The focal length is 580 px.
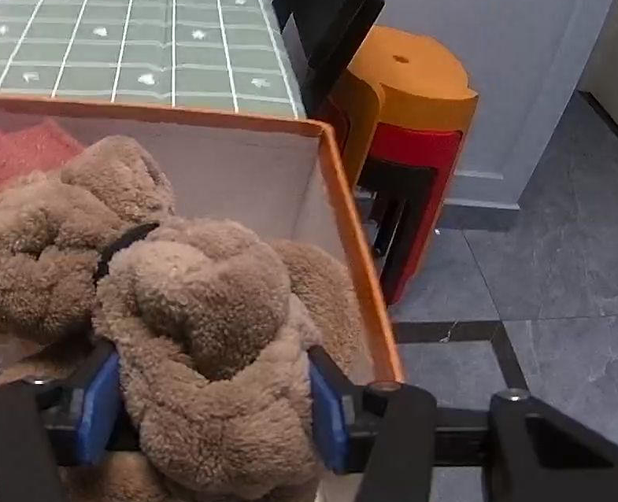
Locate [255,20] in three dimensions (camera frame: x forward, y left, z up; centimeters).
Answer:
(58.8, 5.2, 24.2)

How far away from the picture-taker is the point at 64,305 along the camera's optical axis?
0.133 meters

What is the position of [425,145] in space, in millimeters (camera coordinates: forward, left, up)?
(986, -202, 177)

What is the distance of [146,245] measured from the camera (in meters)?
0.131

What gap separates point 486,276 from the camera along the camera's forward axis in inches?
59.69

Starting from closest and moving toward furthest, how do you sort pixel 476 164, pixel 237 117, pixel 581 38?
pixel 237 117 < pixel 581 38 < pixel 476 164

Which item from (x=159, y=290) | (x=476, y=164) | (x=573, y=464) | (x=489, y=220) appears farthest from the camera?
(x=489, y=220)

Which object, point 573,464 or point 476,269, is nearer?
point 573,464

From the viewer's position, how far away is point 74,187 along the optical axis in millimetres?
145

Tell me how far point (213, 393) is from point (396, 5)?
1.161m

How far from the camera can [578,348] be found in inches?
55.61

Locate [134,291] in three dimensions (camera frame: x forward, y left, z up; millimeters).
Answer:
(125, 38, -9)

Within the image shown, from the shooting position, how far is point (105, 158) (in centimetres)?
15.2

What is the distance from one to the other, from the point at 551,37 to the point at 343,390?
4.512ft

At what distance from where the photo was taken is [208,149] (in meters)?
0.264

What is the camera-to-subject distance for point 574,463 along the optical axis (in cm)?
7.7

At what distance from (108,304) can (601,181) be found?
2.233m

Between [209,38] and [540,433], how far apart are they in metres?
0.529

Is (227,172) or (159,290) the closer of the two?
(159,290)

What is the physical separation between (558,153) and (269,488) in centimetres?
222.0

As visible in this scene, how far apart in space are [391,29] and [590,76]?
1896 millimetres

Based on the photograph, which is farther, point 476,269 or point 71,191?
point 476,269

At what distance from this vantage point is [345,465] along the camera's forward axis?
95mm
